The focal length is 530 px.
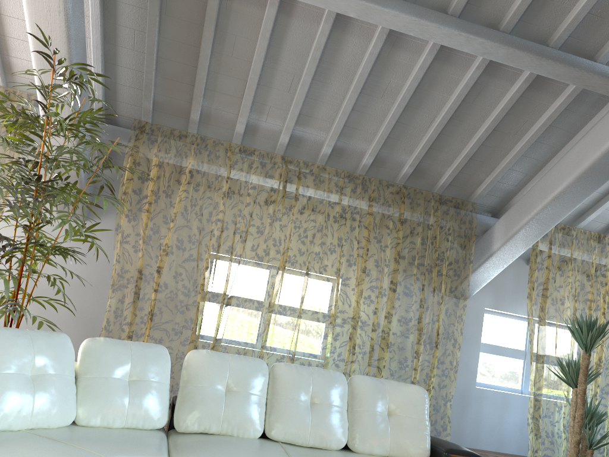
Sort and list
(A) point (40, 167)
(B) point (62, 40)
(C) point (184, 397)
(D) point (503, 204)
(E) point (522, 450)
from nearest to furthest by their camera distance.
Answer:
(C) point (184, 397) < (A) point (40, 167) < (B) point (62, 40) < (D) point (503, 204) < (E) point (522, 450)

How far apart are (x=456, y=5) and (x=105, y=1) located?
2.62m

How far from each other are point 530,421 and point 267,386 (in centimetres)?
834

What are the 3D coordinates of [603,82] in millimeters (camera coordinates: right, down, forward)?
(2291, -1117, 4035)

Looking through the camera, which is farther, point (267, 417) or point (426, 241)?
point (426, 241)

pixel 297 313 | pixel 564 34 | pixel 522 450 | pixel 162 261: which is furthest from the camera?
pixel 162 261

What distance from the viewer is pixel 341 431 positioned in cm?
291

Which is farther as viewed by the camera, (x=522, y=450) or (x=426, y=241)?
(x=426, y=241)

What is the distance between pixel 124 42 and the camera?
431 centimetres

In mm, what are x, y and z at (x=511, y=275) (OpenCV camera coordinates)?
(2530, 577, 6438)

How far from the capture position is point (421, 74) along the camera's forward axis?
431 centimetres

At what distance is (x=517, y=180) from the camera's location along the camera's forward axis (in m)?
5.36

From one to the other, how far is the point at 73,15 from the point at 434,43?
2.61 meters

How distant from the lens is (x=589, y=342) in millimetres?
4277

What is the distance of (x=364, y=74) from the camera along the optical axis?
434cm

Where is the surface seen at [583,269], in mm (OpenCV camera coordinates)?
(6149, 912, 11639)

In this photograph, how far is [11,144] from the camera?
3616 mm

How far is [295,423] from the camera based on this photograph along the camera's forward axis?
2832 millimetres

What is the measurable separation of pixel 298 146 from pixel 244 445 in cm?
318

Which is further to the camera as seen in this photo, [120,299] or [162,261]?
[162,261]

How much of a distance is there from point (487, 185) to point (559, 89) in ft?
3.98

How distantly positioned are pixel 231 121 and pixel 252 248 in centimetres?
593

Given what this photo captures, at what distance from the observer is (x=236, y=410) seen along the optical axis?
276 cm
